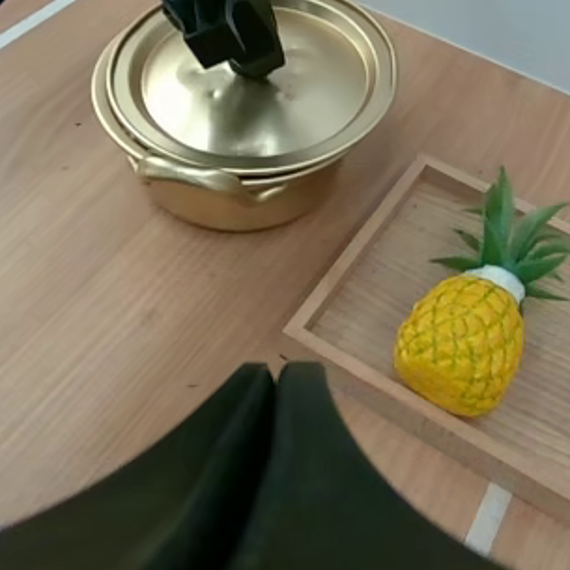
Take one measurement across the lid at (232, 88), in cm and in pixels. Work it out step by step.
Physical size ≈ 16.8 cm
Endpoints: (119, 119), (392, 45)
Size in the image = √((392 − 119)² + (119 − 45)²) = 283 px
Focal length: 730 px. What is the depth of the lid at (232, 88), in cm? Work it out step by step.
Depth = focal length × physical size / size in the image = 730 × 16.8 / 283 = 43.3 cm
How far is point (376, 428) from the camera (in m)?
0.37
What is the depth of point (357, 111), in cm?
42.0
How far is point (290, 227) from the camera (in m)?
0.45
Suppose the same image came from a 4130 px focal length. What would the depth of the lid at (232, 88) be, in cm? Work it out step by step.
Depth = focal length × physical size / size in the image = 4130 × 16.8 / 283 = 245.2 cm
